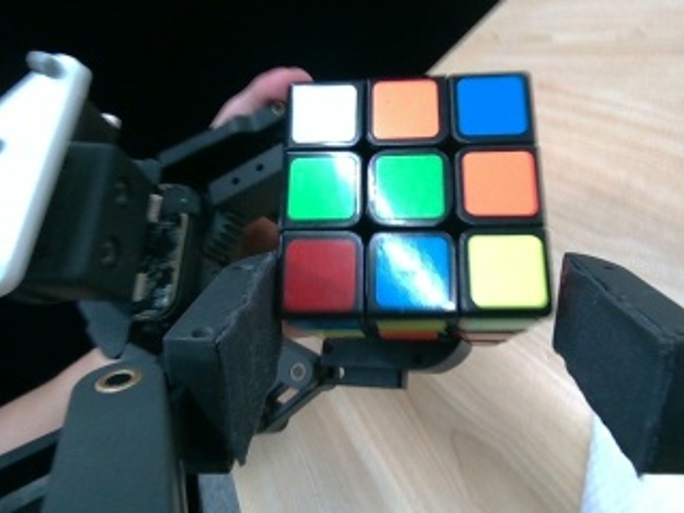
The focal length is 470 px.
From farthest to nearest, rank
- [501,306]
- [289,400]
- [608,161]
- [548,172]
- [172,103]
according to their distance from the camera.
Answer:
[172,103] > [548,172] > [608,161] > [289,400] > [501,306]

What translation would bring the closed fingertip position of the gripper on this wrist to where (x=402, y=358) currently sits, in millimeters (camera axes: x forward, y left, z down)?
(18, 1, 22)

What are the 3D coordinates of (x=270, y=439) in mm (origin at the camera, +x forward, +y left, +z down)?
(299, 45, 116)

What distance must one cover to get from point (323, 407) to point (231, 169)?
170mm

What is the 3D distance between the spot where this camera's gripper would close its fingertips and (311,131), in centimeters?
4.5

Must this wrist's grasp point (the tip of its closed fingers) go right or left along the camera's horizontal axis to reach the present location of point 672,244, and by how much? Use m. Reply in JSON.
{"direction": "right", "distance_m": 0.137}

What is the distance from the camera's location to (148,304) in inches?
6.03

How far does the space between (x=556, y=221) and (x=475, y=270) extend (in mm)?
188

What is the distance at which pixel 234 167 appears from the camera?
0.17m

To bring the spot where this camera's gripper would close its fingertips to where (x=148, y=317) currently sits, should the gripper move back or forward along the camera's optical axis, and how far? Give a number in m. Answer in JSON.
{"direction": "forward", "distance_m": 0.042}

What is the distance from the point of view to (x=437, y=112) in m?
0.11

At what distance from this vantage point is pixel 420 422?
0.24 meters

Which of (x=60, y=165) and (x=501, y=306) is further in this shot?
(x=60, y=165)

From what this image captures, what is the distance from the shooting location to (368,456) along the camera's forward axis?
24.3cm

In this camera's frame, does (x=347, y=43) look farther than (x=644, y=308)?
Yes

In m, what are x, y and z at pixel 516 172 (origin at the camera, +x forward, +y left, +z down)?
(0.100, -0.039, -0.019)

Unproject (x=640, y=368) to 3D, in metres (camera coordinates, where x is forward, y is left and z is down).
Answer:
(0.066, -0.045, 0.017)

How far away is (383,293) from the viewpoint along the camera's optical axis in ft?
0.33

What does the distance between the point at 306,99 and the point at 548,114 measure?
26.6cm

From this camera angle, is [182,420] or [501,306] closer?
[182,420]

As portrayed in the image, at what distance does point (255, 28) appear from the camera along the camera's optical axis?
72.2 centimetres

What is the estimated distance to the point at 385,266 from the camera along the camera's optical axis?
10.1 cm

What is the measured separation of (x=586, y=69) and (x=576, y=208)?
0.14 meters

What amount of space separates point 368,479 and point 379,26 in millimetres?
778

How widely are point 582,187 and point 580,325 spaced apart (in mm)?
207

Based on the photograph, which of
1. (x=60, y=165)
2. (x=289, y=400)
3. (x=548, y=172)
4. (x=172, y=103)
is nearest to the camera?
(x=60, y=165)

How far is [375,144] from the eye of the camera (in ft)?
0.35
